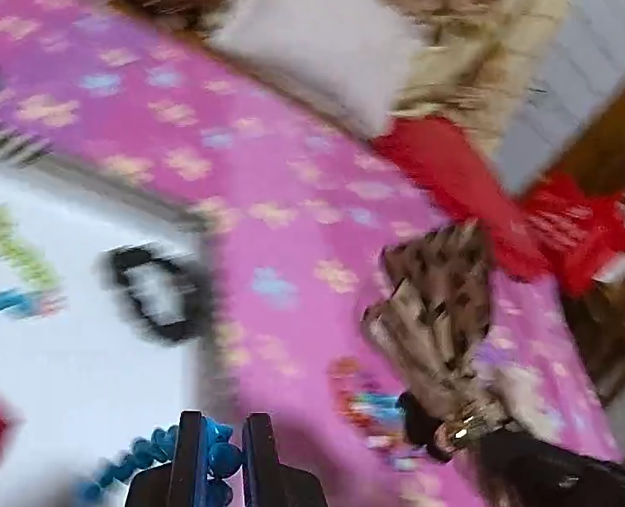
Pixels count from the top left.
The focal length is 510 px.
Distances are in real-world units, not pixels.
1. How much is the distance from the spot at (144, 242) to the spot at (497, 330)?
~52.1 cm
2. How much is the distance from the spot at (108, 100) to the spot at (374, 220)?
~34.7 cm
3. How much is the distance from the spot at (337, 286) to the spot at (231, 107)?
~28.1 cm
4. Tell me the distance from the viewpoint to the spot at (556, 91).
Its depth is about 135.8 cm.
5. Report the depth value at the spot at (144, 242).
I'd estimate 32.7 cm.
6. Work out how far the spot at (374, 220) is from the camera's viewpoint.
Approximately 63.6 cm.
